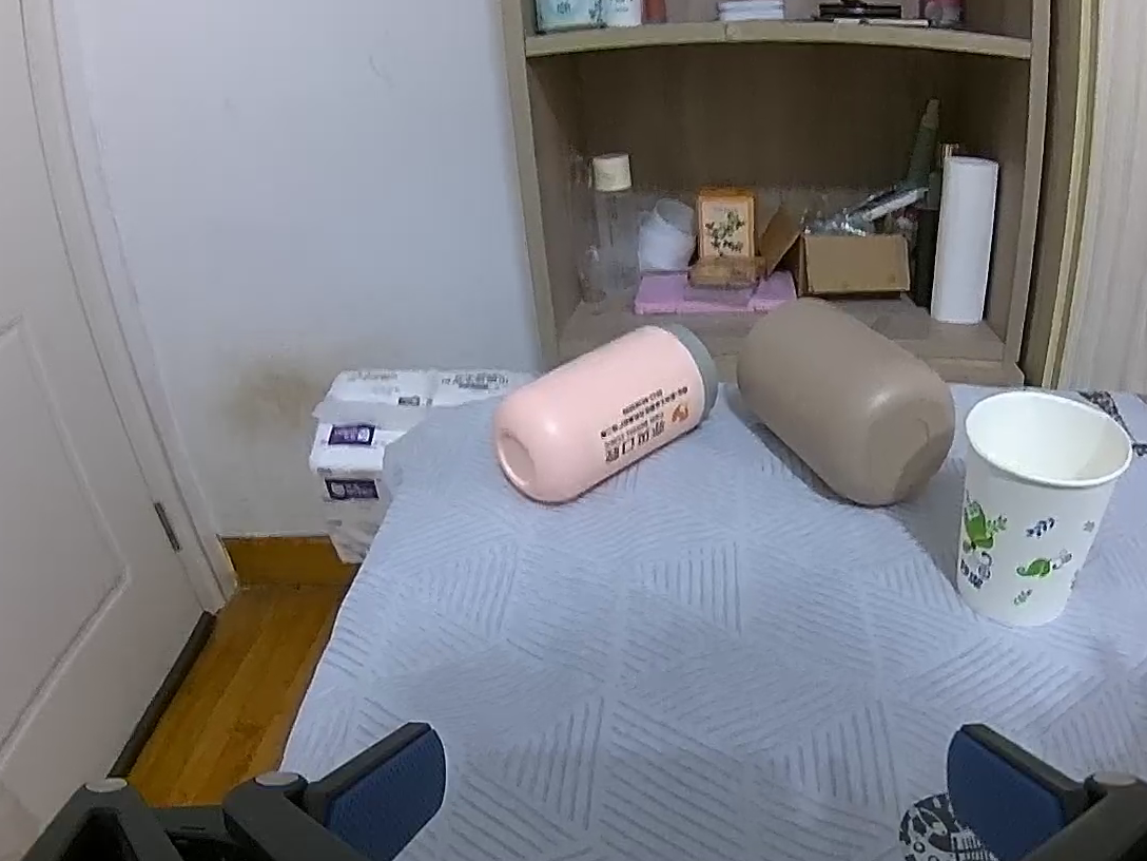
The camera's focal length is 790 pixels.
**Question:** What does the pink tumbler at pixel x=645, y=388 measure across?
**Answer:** about 5.8cm

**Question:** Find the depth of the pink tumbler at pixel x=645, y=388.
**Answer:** about 38.2cm

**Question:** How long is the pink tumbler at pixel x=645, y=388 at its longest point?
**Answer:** about 12.1cm

